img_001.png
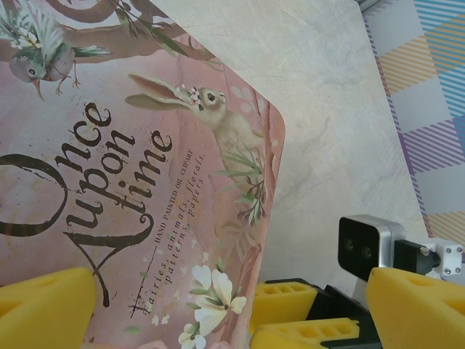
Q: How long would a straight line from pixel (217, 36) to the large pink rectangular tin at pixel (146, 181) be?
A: 0.227 m
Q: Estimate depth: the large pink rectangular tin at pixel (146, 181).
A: 0.119 m
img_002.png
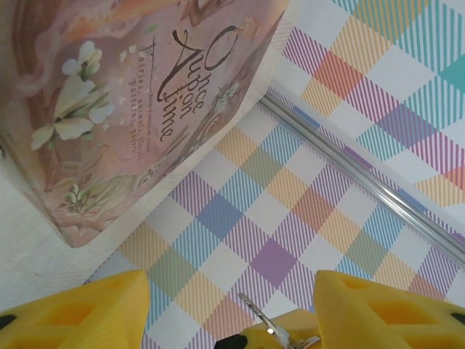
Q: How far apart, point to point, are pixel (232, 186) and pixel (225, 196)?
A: 0.032 m
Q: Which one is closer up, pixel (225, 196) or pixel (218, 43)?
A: pixel (218, 43)
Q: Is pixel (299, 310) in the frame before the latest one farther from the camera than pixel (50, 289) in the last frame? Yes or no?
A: no
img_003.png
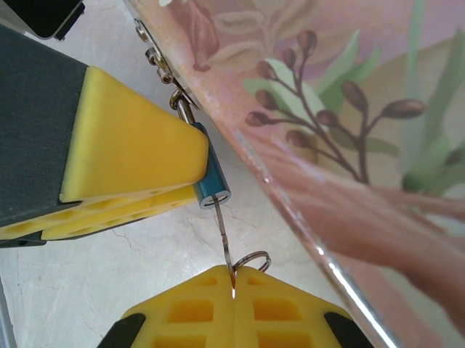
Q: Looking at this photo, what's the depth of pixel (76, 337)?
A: 0.217 m
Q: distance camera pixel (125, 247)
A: 0.214 m
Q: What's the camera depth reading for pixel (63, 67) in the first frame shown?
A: 0.108 m
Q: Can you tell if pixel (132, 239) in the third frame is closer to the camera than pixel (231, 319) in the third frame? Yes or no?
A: no
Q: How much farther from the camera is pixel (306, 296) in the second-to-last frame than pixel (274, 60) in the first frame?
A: 0.350 m
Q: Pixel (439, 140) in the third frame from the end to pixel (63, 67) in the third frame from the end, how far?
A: 0.659 m
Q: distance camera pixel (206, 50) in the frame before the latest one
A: 0.138 m
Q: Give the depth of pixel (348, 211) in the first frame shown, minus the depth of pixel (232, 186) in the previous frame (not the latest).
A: -0.379 m
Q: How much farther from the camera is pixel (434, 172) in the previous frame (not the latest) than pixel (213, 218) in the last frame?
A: 0.452 m
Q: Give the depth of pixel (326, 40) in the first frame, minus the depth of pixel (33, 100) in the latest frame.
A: 0.377 m
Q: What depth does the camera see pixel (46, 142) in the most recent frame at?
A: 0.067 m
